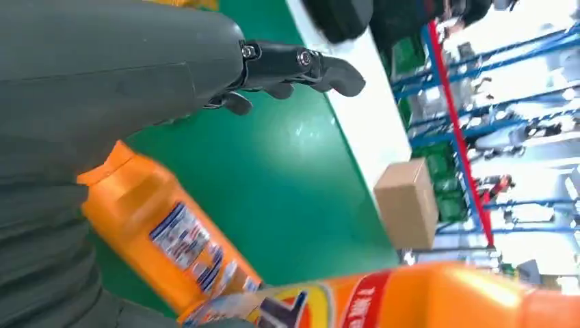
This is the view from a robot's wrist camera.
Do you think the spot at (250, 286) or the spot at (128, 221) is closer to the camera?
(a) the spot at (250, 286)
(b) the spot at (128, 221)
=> b
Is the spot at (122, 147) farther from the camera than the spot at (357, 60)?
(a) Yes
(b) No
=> b
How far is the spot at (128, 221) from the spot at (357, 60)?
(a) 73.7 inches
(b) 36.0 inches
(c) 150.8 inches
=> b
